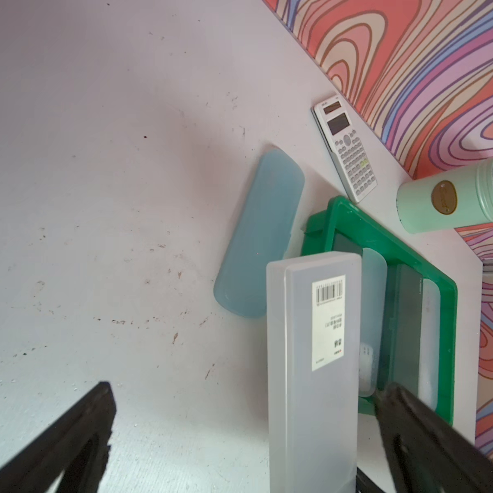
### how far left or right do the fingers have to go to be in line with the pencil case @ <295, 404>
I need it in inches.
right 1.3 in

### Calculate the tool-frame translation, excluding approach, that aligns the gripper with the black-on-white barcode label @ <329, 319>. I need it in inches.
right 2.4 in; down 2.0 in

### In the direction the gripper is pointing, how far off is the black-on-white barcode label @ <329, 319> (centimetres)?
9.5 cm

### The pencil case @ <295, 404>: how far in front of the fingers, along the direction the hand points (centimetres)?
5.9 cm

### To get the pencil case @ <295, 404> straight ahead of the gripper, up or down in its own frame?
down

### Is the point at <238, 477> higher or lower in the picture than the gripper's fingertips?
lower

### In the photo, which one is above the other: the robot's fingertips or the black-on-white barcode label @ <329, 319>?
the black-on-white barcode label @ <329, 319>

